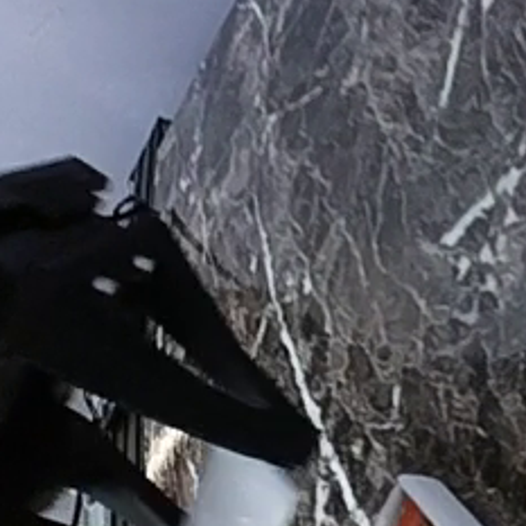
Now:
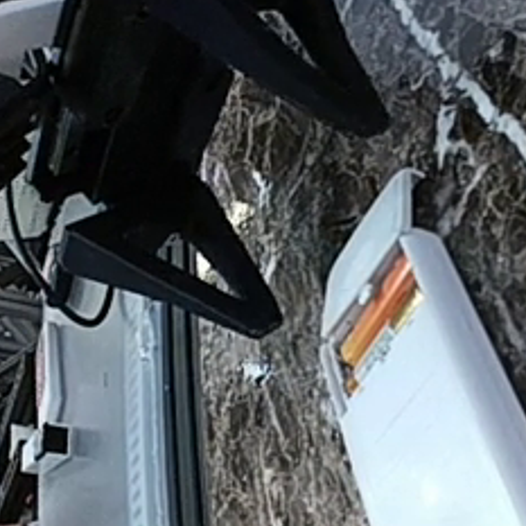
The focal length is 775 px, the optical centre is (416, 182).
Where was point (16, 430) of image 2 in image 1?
out of view
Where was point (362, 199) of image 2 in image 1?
out of view
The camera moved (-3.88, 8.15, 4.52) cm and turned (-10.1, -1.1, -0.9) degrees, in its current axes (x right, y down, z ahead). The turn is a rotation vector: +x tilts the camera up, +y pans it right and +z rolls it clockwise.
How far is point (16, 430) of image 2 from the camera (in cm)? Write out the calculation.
Match in image 1: out of view, so can't triangulate
Depth ≈ 83.1 cm
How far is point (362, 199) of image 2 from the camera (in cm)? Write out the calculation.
Match in image 1: out of view, so can't triangulate
Depth ≈ 26.3 cm
